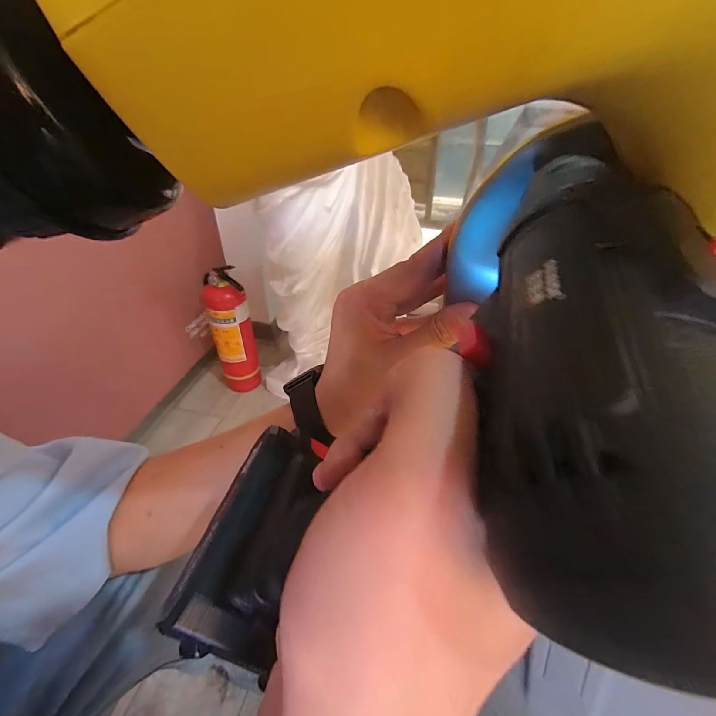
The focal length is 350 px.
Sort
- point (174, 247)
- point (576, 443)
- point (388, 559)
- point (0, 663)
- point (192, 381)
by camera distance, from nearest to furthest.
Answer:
point (388, 559)
point (576, 443)
point (0, 663)
point (174, 247)
point (192, 381)

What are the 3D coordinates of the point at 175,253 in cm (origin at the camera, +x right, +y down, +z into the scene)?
(-52.0, -29.9, 99.5)

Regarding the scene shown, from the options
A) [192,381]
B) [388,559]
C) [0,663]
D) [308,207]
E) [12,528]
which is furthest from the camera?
[192,381]

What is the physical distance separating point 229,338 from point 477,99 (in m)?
1.120

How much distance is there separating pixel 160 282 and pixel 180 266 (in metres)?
0.075

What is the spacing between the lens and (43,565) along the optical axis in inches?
9.48

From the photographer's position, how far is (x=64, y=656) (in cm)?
29.5

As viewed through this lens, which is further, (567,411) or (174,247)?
(174,247)

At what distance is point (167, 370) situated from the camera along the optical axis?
1165mm

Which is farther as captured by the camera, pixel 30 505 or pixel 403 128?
pixel 30 505

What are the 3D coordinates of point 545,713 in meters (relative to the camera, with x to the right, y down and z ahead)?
(0.242, 0.458, 0.449)

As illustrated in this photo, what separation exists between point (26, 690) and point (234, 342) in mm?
906

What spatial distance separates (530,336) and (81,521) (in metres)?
0.318

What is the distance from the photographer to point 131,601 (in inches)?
12.20

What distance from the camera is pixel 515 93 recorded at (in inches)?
2.88

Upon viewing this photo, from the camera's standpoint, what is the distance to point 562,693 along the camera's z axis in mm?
448

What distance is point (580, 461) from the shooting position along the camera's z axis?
0.108 m

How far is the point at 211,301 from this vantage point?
3.466 ft

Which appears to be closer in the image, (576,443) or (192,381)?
(576,443)

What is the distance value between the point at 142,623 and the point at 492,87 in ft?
1.432

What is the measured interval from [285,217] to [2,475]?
0.736 metres

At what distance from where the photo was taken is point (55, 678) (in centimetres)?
28.9

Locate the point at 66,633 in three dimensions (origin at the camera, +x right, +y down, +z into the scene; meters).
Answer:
(-0.250, 0.236, 0.300)
